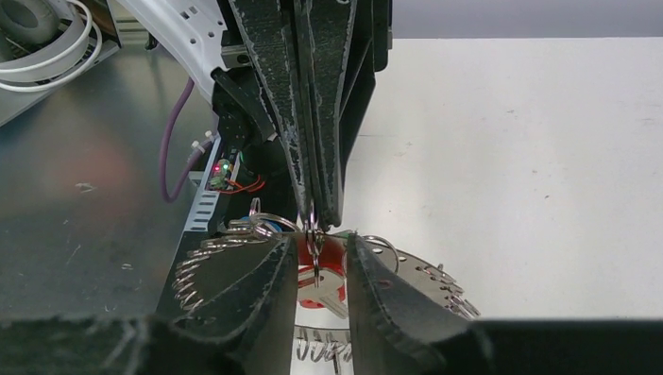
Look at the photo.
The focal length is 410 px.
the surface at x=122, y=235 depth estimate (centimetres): 45.7
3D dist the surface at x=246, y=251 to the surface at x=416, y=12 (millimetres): 604
